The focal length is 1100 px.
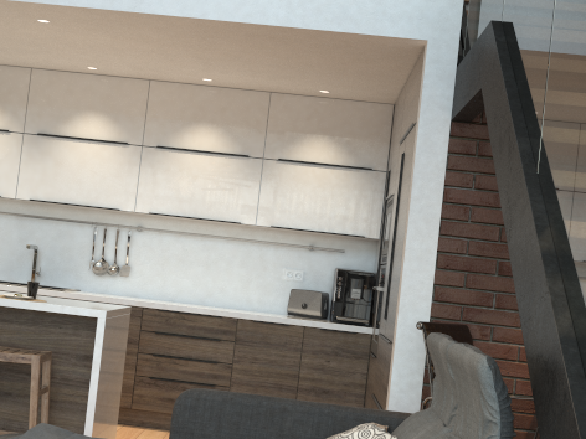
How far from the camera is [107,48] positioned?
22.2 feet

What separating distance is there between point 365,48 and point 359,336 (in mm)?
2191

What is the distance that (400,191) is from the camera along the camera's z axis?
6328 mm

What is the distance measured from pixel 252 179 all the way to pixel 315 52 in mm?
1664

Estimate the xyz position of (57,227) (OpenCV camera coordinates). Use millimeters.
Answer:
(-1733, 59, 8018)

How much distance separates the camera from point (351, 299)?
751 cm

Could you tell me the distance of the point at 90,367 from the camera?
579cm

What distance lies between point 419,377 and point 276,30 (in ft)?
6.33

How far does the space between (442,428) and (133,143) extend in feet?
15.0

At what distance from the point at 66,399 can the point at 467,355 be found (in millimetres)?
3147

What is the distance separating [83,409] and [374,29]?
8.21ft

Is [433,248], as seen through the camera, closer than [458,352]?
No

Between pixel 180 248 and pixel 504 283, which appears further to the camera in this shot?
pixel 180 248

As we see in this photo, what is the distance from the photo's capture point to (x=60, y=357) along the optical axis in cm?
580

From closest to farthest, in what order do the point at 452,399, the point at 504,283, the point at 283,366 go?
the point at 452,399 < the point at 504,283 < the point at 283,366

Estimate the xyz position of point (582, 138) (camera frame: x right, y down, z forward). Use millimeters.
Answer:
(758, -213, 2946)

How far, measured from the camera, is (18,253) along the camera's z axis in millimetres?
8016

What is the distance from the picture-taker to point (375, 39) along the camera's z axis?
5729 millimetres

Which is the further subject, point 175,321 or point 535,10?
point 175,321

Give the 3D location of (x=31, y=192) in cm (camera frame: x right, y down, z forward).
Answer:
(-186, -19, 772)

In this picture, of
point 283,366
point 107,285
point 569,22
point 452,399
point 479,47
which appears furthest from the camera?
point 107,285

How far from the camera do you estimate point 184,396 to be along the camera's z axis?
427 cm

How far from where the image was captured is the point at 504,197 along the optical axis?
3777mm
